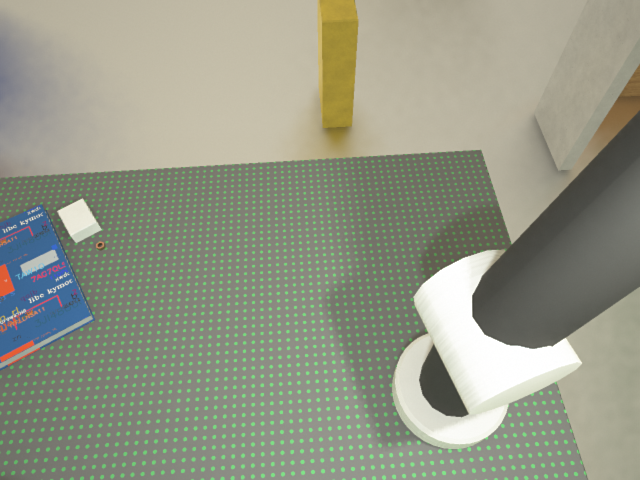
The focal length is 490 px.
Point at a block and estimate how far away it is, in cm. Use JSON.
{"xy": [79, 220], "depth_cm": 62.0}
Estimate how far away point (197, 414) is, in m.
0.511
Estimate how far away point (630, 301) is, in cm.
142.3
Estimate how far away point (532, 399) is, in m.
0.516
